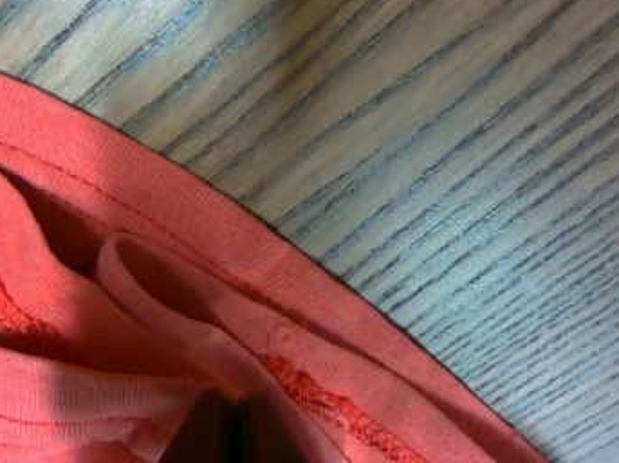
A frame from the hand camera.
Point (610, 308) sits 126 mm from the camera.
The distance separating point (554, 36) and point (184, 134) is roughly 64 mm.
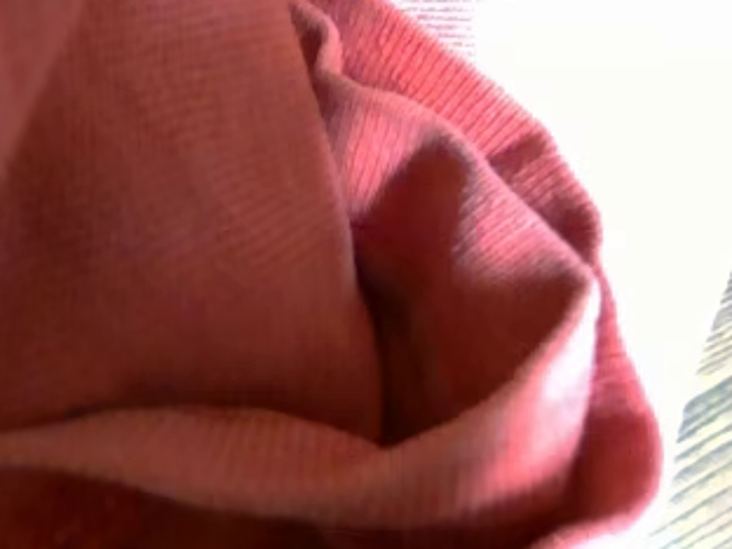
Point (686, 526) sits 248 mm from the camera.
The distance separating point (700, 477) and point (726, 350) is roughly 46 mm.
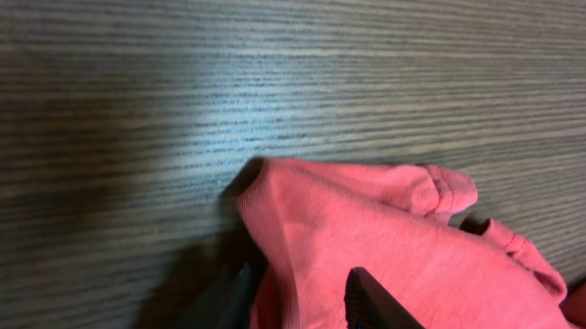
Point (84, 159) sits 102 mm from the camera.
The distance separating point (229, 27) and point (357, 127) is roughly 64 mm.
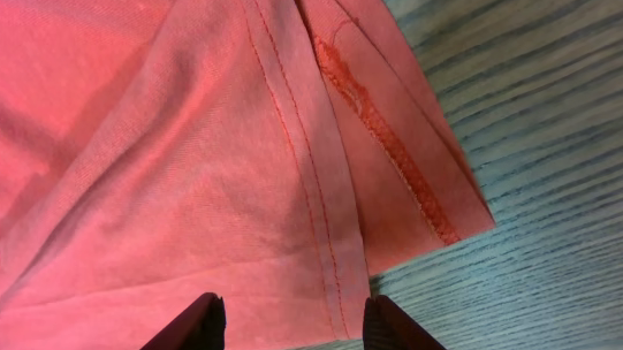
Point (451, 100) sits 130 mm from the camera.
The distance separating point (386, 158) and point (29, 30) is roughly 152 mm.
